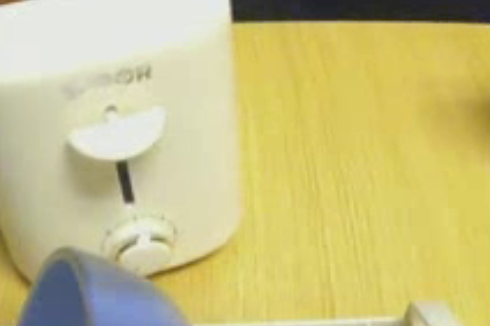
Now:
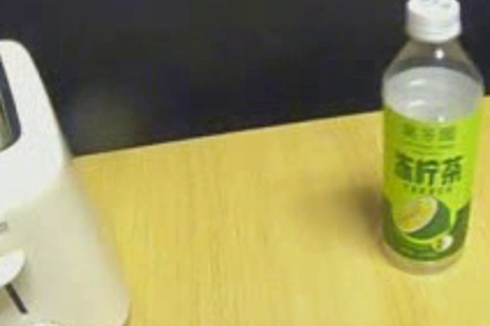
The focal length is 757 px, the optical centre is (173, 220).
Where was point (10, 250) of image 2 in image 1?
[145, 107]
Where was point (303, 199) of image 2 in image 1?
[437, 107]
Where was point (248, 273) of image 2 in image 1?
[374, 189]
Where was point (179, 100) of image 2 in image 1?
out of view
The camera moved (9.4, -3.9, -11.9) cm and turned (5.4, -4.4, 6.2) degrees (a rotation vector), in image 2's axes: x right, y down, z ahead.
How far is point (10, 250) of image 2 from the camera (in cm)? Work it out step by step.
Same point in image 1: (145, 107)
Lens distortion: too large to triangulate
Estimated depth ≈ 40.5 cm
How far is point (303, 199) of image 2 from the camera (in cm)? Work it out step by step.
Same point in image 1: (437, 107)
Lens distortion: too large to triangulate
Estimated depth ≈ 58.9 cm
